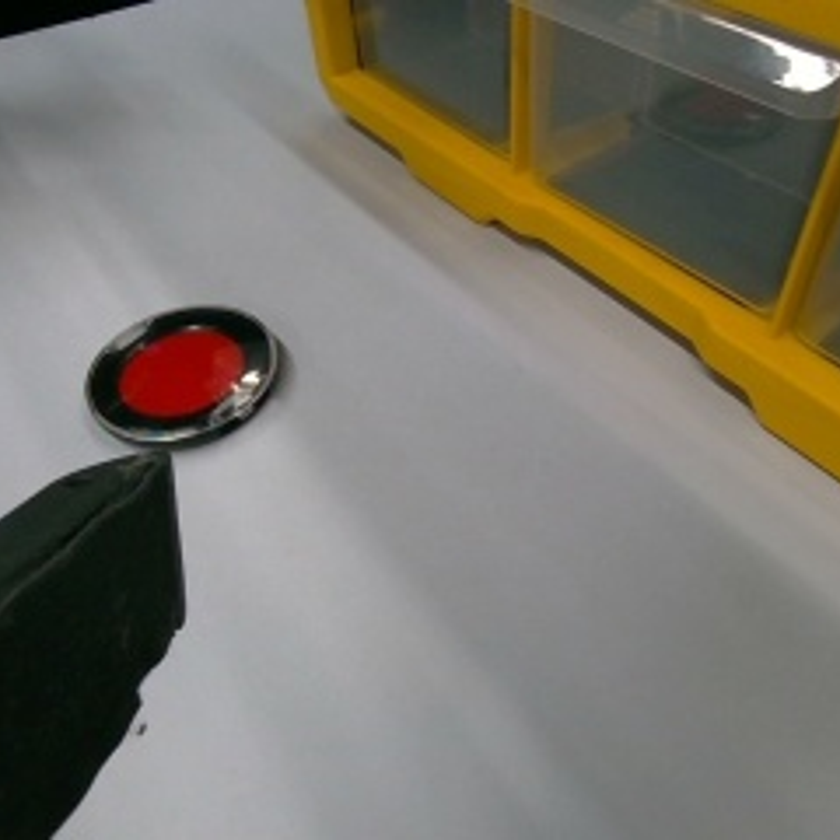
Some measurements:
depth of the red disc	25.1 centimeters
the red disc width, estimated	4.0 centimeters
